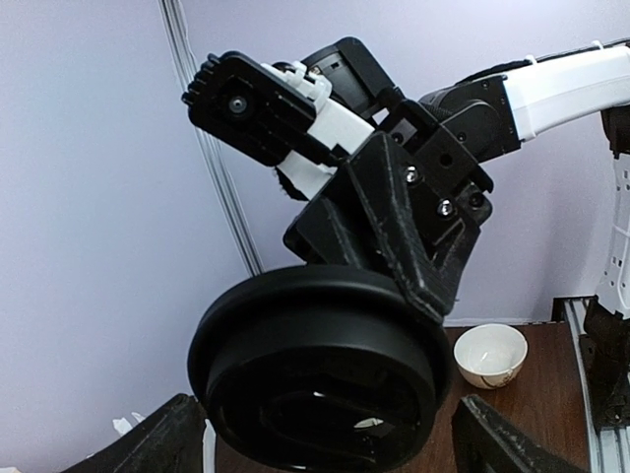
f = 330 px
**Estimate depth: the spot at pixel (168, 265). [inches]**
approx. 25.6 inches

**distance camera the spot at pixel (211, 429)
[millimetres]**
approx. 292 millimetres

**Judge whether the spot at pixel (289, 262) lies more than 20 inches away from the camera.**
yes

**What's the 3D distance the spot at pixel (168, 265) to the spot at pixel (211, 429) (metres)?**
approx. 0.441 metres

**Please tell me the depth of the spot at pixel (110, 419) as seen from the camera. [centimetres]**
approx. 47.1 centimetres

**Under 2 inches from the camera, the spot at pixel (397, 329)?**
no

